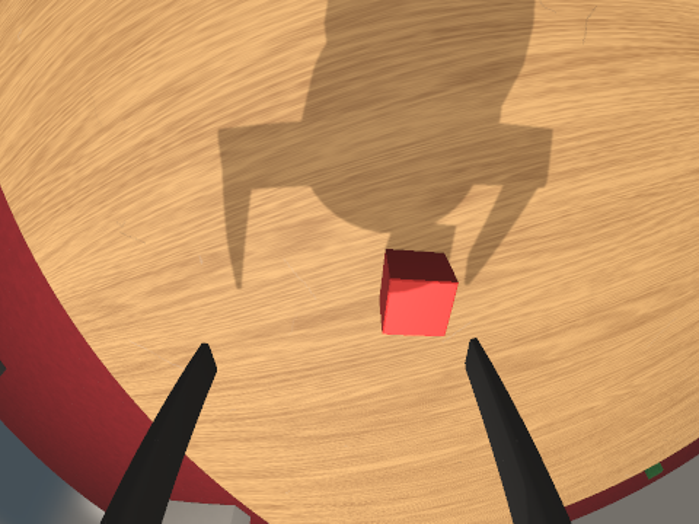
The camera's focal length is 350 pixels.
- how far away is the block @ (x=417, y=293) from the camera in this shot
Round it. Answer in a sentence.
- From where the picture was taken, the block @ (x=417, y=293) is about 13 cm away.
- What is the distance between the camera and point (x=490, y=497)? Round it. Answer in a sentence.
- Measured from the camera, point (x=490, y=497) is 28 cm away.
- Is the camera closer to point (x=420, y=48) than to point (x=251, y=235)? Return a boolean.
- True
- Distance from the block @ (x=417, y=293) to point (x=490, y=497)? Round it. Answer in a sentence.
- Point (x=490, y=497) and the block @ (x=417, y=293) are 30 cm apart.
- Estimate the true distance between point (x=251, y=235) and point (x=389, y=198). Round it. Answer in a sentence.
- Point (x=251, y=235) and point (x=389, y=198) sit about 6 cm from each other.
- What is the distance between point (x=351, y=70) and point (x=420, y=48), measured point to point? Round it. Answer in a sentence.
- In the real scene, point (x=351, y=70) and point (x=420, y=48) are separated by 3 cm, point to point.
